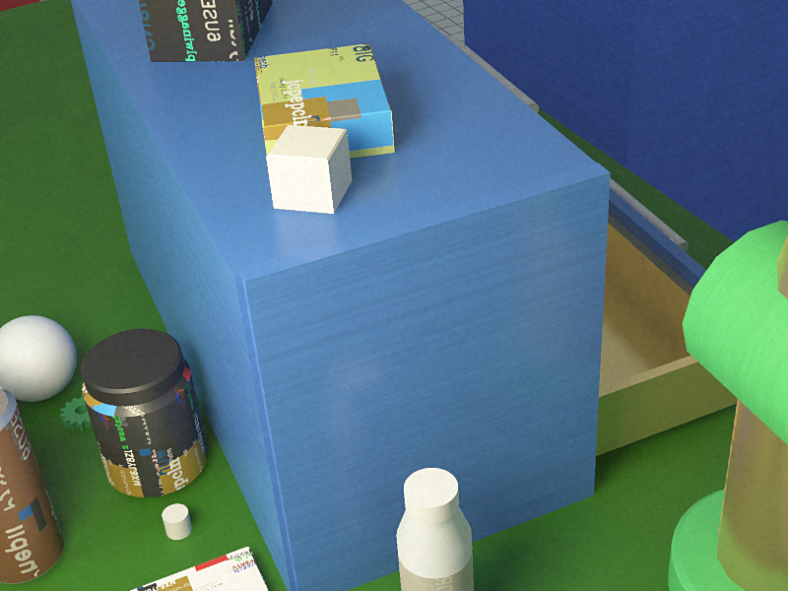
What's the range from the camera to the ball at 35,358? approximately 0.883 metres
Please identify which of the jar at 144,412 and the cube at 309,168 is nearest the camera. the cube
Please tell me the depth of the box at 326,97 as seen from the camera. approximately 0.689 metres
